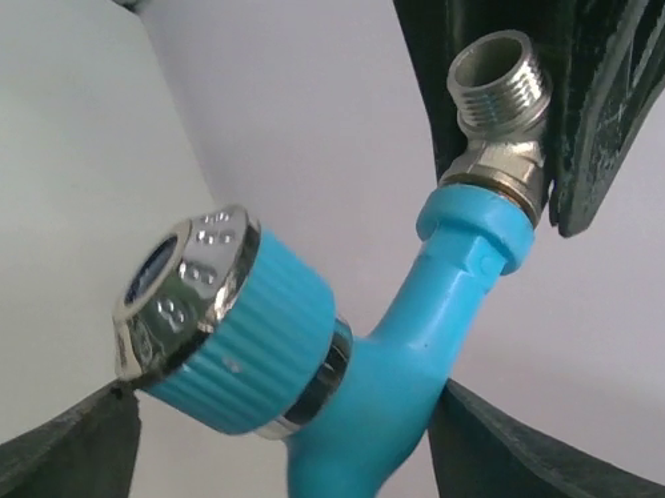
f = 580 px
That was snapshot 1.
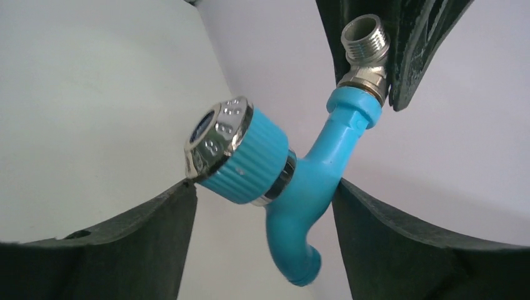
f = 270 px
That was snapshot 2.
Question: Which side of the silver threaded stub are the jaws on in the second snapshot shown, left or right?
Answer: left

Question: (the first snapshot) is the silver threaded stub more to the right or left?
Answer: right

